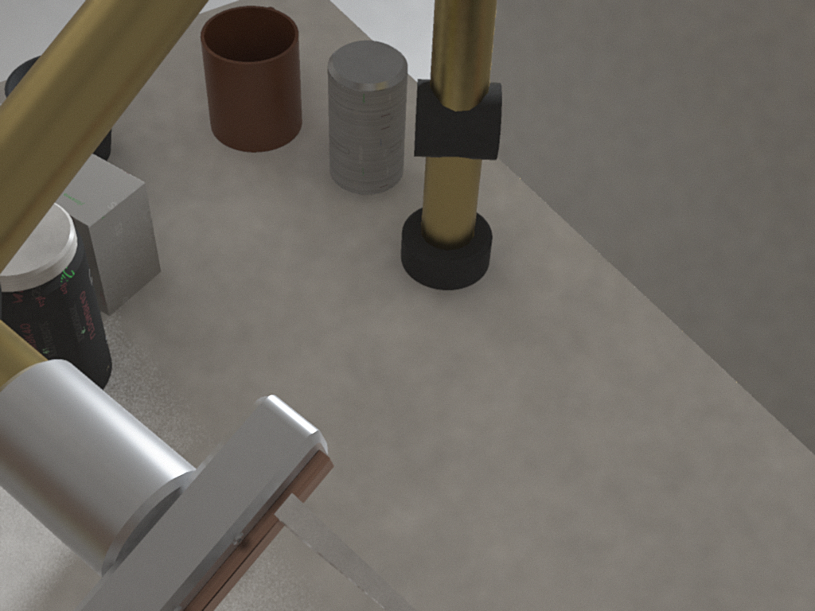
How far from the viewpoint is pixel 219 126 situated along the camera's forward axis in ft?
3.49

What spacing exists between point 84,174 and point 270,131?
0.21m

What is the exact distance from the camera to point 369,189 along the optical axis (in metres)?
1.03

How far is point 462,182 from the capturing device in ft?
2.94

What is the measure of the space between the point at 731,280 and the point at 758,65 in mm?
263

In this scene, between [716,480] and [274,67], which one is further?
[274,67]

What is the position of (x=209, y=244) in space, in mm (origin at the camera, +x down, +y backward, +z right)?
(-51, -994, -166)

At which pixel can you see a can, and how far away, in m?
(367, 116), 0.969 m

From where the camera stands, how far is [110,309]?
0.93m

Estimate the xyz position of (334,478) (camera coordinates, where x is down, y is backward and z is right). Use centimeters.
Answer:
(12.4, -84.5, -5.2)

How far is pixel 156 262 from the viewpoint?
95.8 cm

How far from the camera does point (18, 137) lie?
0.50 meters

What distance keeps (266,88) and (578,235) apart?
297 millimetres

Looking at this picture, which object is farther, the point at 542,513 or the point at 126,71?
the point at 542,513

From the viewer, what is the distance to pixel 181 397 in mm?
888

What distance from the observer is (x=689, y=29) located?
119.2 cm

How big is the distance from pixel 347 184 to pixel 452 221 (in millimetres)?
143
